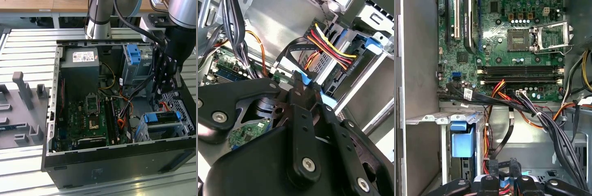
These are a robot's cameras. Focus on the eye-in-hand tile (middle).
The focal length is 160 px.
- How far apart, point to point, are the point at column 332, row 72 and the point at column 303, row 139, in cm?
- 13.0 cm
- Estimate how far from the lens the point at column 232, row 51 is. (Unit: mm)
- 299 mm
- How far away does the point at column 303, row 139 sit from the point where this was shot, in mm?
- 76 mm
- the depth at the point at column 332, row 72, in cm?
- 19.0 cm
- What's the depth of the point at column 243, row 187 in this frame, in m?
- 0.052 m
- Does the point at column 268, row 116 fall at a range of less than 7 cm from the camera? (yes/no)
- no
